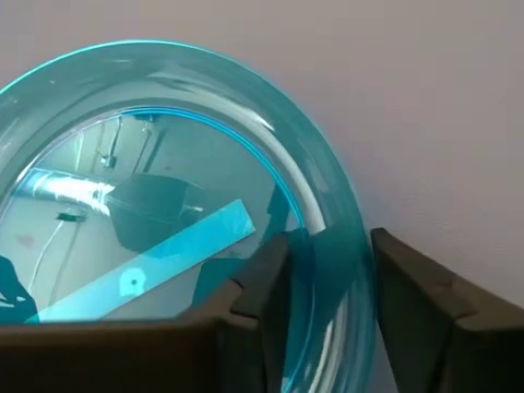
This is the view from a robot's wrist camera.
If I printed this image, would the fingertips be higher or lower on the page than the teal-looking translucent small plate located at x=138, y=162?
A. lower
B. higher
A

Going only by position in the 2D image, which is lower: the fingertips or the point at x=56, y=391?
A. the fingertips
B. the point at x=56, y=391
B

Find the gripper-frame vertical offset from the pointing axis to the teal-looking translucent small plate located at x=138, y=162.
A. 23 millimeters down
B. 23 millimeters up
B

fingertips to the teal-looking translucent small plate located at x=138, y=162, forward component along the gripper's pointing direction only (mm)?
25 millimeters

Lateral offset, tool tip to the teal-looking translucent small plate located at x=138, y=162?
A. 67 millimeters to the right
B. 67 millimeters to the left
B

